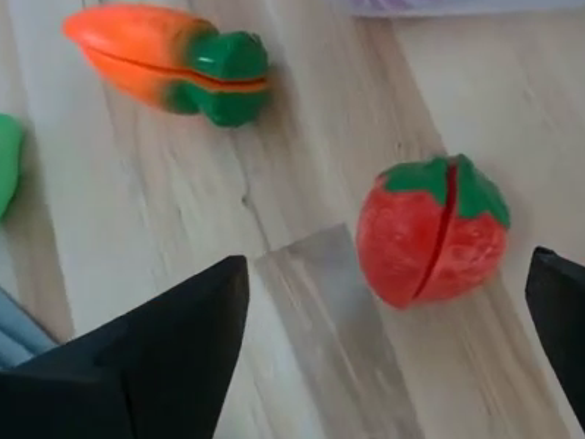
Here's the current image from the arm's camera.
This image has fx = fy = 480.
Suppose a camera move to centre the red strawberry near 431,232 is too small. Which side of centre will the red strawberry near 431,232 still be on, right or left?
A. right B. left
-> A. right
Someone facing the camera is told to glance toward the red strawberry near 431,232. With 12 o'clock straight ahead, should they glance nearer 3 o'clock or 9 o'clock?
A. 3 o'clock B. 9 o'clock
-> B. 9 o'clock
